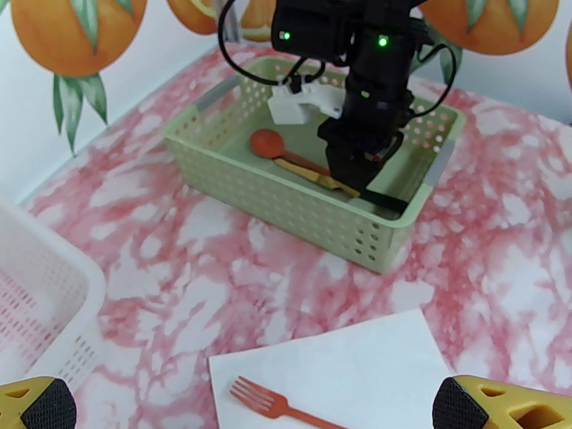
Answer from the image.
The fork at pixel (324, 427) lies at roughly 29.0 cm from the camera.
For the TCP to aim directly at the fork at pixel (324, 427), the required in-plane correction is 6.7 cm to the right and 20.7 cm down.
